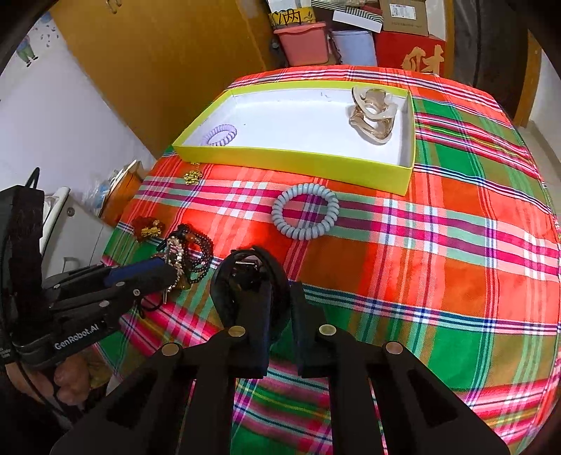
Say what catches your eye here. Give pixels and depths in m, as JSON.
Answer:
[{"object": "black watch strap", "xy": [251, 280], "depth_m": 0.137}, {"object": "red-green plaid cloth", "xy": [438, 245], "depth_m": 0.131}]

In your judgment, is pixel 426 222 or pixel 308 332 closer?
pixel 308 332

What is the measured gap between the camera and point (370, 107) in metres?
0.219

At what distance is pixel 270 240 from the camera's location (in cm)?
17.4

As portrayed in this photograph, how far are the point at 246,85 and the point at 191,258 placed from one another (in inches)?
14.64

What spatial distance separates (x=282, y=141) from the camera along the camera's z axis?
0.229 metres

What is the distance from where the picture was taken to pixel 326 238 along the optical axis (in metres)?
0.161

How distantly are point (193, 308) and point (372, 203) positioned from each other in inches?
6.79

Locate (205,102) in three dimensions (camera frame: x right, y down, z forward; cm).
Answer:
(-30.0, -54.7, 73.2)

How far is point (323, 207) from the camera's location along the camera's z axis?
0.175 m

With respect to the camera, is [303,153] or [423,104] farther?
[423,104]

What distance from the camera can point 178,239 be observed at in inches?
7.47

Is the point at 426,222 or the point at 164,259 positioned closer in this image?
the point at 426,222

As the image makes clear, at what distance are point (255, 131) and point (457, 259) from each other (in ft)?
0.860

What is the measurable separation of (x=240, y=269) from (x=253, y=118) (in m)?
0.231

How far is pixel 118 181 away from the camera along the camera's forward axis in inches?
28.25

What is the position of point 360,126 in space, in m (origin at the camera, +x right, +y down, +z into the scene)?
(0.084, -0.111, 0.190)

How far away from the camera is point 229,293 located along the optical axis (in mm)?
134
